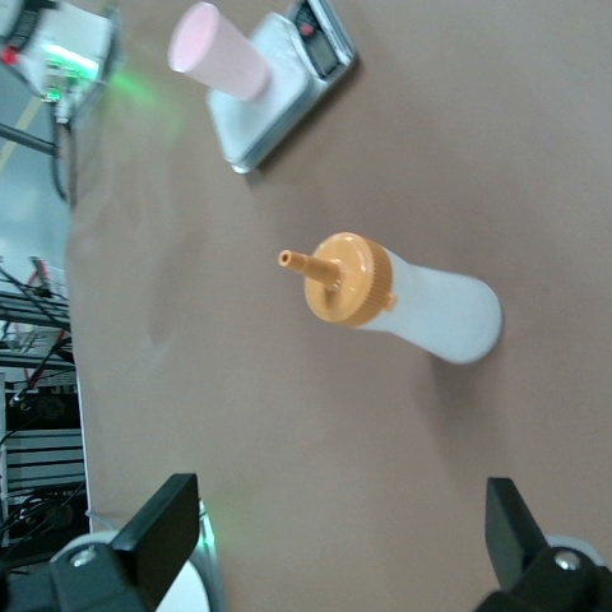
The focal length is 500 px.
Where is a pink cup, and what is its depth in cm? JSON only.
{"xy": [211, 50], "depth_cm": 50.3}
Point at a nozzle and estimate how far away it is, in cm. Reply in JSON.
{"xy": [320, 270], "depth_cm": 27.1}
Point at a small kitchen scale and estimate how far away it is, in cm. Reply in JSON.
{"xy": [306, 47], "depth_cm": 56.3}
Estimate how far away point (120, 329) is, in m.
0.749
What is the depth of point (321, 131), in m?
0.554
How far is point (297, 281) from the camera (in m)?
0.534
